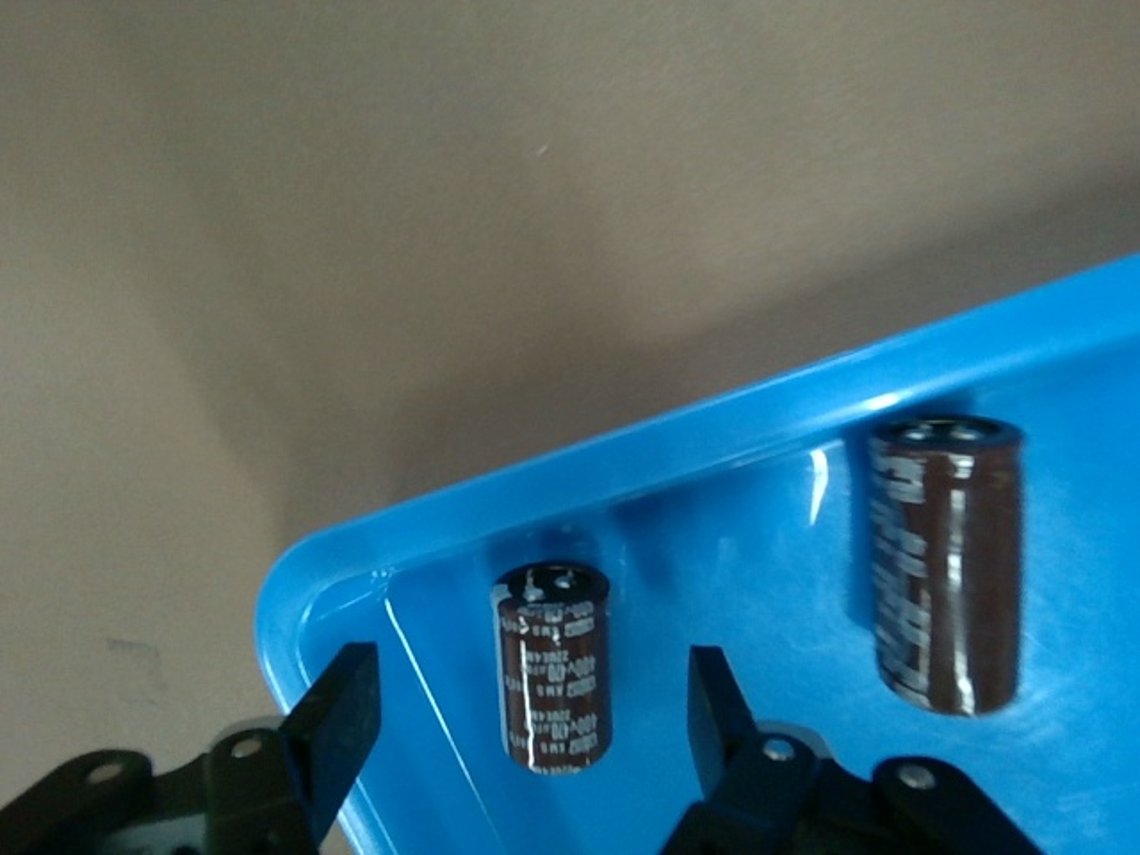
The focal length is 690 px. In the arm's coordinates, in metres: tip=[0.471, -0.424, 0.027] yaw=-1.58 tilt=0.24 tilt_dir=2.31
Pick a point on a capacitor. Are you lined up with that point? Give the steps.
Capacitor: pixel (553, 663)
Where the gripper would land: (536, 685)
Error right in the picture ≈ 0.004 m
Error up in the picture ≈ 0.007 m
Picture right, in the arm's axes = (cos(yaw), sin(yaw)) = (cos(-1.58), sin(-1.58)) = (-0.009, -1.000)
Picture up, in the arm's axes = (-sin(yaw), cos(yaw)) = (1.000, -0.009)
Move = error right × picture right + error up × picture up = 0.004 × (-0.009, -1.000) + 0.007 × (1.000, -0.009) = (0.007, -0.004) m
Goal = tip + move = (0.471, -0.424) + (0.007, -0.004) = (0.478, -0.428) m
Length of the move = √(0.007² + (-0.004)²) = 0.008 m
Lined up (within 0.02 m)? 0.008 < 0.02, so yes
